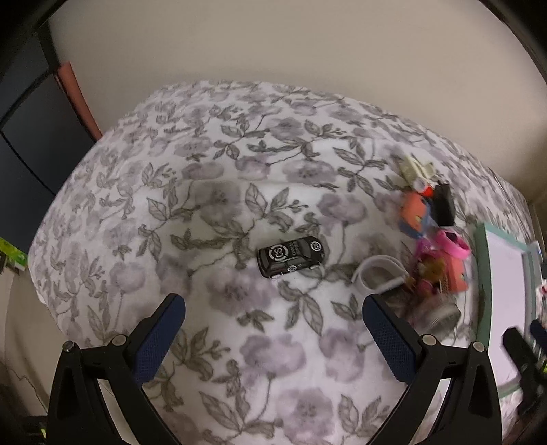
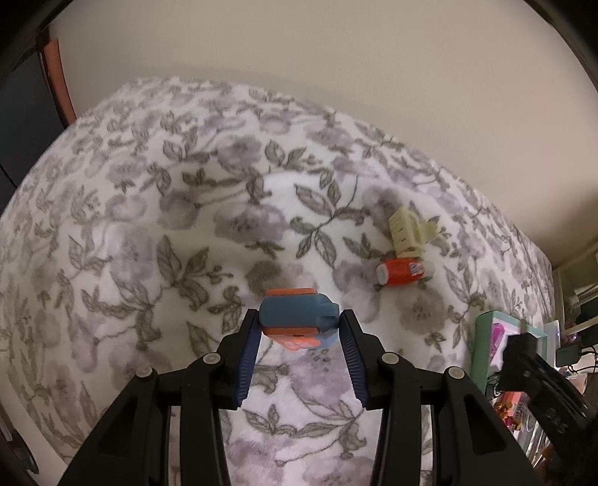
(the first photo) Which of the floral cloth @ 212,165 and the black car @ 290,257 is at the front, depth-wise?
the black car

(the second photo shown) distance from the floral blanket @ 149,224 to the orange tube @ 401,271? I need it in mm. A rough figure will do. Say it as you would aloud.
two hundred sixty-nine millimetres

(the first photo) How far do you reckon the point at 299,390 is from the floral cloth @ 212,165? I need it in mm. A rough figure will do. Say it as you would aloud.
three hundred twenty millimetres

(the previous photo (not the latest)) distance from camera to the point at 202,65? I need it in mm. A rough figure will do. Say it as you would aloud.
four hundred forty-seven millimetres

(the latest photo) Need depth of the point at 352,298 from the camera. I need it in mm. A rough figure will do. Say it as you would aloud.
two hundred fifteen millimetres

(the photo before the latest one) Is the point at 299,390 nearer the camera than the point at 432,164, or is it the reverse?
the point at 299,390

